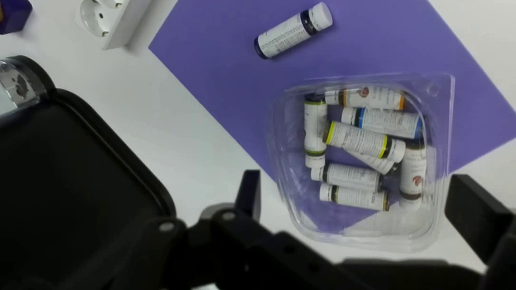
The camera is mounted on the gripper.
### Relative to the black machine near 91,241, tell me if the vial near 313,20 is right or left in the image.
right

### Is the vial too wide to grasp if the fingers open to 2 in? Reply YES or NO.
NO

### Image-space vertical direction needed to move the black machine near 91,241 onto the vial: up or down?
up

